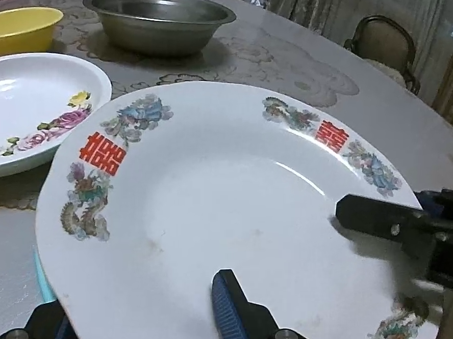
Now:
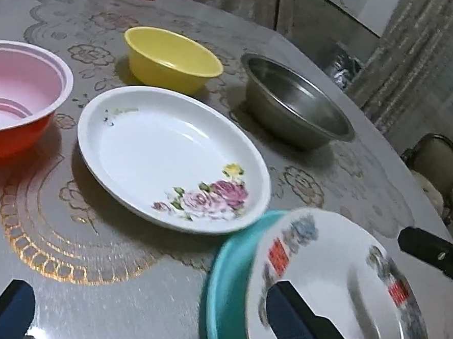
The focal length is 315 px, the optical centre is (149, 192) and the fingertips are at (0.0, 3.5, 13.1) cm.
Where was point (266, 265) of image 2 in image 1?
[75, 166]
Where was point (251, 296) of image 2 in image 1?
[41, 205]
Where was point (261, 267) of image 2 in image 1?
[67, 170]
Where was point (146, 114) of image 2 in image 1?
out of view
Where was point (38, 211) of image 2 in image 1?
out of view
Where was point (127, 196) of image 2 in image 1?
out of view
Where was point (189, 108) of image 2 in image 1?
[24, 64]
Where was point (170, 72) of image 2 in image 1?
[7, 41]
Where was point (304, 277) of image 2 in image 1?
[157, 161]
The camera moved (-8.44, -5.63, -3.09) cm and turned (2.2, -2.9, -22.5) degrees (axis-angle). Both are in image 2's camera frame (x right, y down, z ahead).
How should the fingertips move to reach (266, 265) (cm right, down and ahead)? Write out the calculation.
Match in image 1: (75, 166)
Lens distortion: significant, but it mostly cancels in the depth
Corrected for the turn = (75, 166) rotated by (-2.2, 2.9, 22.5) degrees = (104, 155)
Parallax in x = 104 - 266 = -162 px
Pixels from centre = 104 - 149 = -45 px
Depth = (focal length · move right - pixels from centre · move ahead) / parallax = (315 · (-8.44) - (-45) · (-3.09)) / (-162) = (-2658.6 - 139.05) / (-162) = -2797.65 / (-162) = 17.3 cm
Right of the camera ≈ 6.9 cm
Down from the camera ≈ 4.3 cm
From the fingertips = (right, down, depth) - fingertips = (6.9, 4.3, 17.3) - (0.0, 3.5, 13.1) = (6.9, 0.8, 4.2) cm
If I closed now, would that point be between the fingertips? no
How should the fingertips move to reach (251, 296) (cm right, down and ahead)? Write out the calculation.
Match in image 1: (41, 205)
Lens distortion: significant, but it mostly cancels in the depth
Corrected for the turn = (41, 205) rotated by (-2.2, 2.9, 22.5) degrees = (59, 178)
Parallax in x = 59 - 251 = -192 px
Pixels from centre = 59 - 149 = -90 px
Depth = (focal length · move right - pixels from centre · move ahead) / parallax = (315 · (-8.44) - (-90) · (-3.09)) / (-192) = (-2658.6 - 278.1) / (-192) = -2936.7 / (-192) = 15.3 cm
Right of the camera ≈ 5.4 cm
Down from the camera ≈ 5.5 cm
From the fingertips = (right, down, depth) - fingertips = (5.4, 5.5, 15.3) - (0.0, 3.5, 13.1) = (5.4, 2.0, 2.2) cm
If I closed now, would that point be between the fingertips? no
